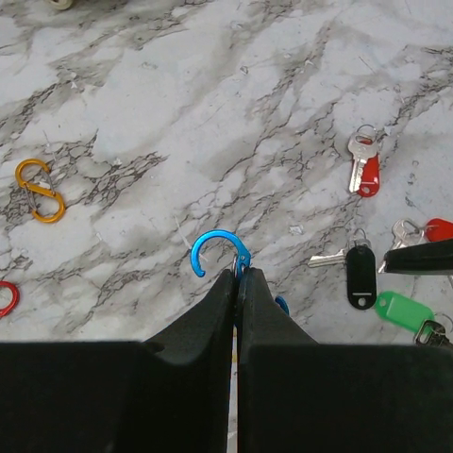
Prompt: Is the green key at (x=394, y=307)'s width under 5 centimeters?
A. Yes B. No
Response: A.

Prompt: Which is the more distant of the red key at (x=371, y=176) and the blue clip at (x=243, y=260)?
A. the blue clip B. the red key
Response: B.

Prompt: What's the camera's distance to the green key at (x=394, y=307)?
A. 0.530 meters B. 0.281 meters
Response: B.

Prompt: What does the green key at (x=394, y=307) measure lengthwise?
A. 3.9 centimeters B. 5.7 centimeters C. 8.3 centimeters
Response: A.

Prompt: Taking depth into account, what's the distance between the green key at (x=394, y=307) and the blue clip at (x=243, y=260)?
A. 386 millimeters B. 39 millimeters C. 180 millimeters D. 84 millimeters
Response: C.

